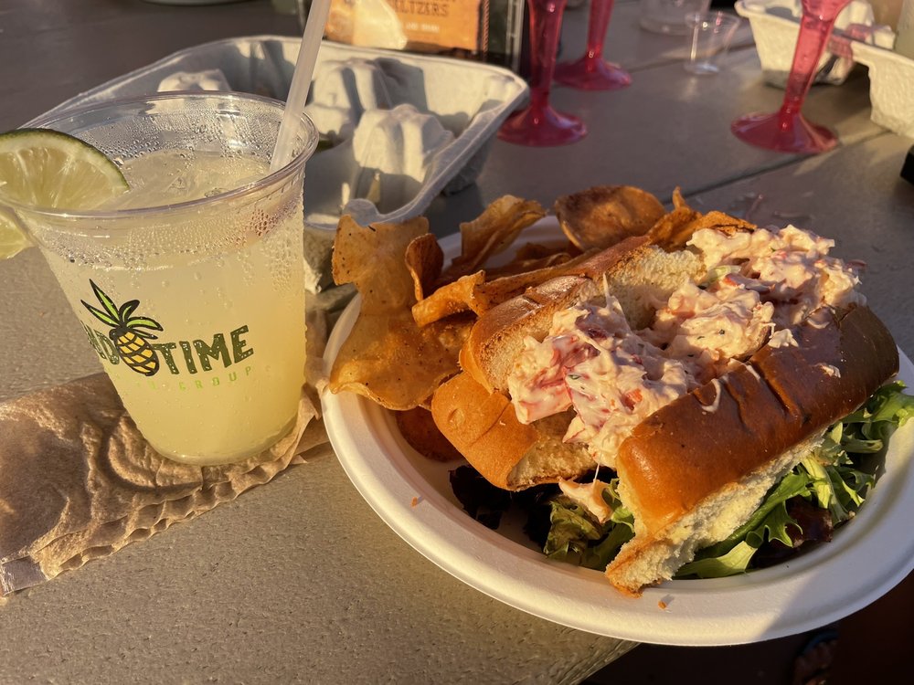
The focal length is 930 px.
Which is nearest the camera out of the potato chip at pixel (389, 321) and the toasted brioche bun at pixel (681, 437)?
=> The toasted brioche bun.
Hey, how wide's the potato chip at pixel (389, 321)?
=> ~0.042 m.
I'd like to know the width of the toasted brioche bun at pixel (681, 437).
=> ~0.100 m.
